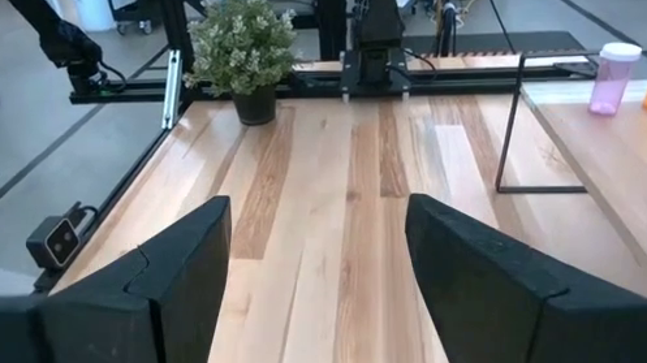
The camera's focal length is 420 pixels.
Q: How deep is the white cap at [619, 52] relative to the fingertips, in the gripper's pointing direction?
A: about 0.267 m
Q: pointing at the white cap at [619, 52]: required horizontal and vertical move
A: right by 0.279 m, up by 0.000 m
